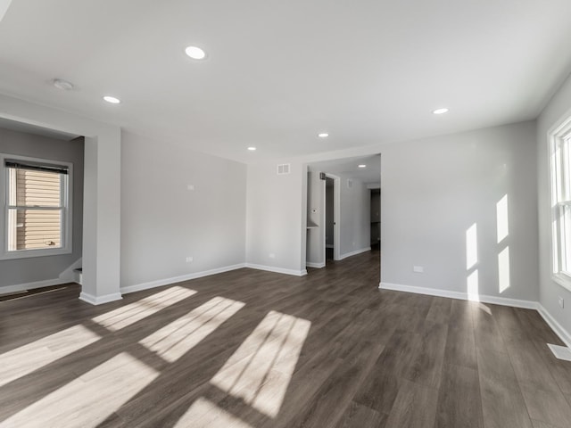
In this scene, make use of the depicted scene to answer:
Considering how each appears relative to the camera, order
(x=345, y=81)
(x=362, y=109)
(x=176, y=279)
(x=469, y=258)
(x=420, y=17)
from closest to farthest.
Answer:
(x=420, y=17), (x=345, y=81), (x=362, y=109), (x=469, y=258), (x=176, y=279)

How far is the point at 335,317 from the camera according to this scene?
3.22 m

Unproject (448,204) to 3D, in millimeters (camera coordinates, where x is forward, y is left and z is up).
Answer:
(4094, -2532, 146)

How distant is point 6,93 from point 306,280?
491 cm

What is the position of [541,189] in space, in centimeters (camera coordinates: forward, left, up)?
(335, -325, 31)

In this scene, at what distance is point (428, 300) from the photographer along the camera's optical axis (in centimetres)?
389

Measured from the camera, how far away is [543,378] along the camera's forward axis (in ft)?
6.62

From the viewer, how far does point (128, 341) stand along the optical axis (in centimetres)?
254

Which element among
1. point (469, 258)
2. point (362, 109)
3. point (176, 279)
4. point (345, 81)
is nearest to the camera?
point (345, 81)

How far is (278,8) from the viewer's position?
5.46ft

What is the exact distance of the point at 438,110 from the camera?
321 centimetres

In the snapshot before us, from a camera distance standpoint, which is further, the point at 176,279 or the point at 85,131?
the point at 176,279

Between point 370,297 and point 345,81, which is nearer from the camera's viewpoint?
point 345,81

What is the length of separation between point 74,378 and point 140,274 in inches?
101

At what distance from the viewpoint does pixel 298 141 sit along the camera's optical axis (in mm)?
4539

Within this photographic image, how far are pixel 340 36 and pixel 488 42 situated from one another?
112cm

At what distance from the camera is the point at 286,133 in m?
4.12

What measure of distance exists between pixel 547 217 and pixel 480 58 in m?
2.21

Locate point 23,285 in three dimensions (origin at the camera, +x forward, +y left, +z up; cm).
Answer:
(441, 439, -120)

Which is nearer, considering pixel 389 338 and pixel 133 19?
pixel 133 19

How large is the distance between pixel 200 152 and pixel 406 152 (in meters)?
3.88

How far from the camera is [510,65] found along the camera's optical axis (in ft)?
7.45

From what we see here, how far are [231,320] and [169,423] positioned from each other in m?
1.56
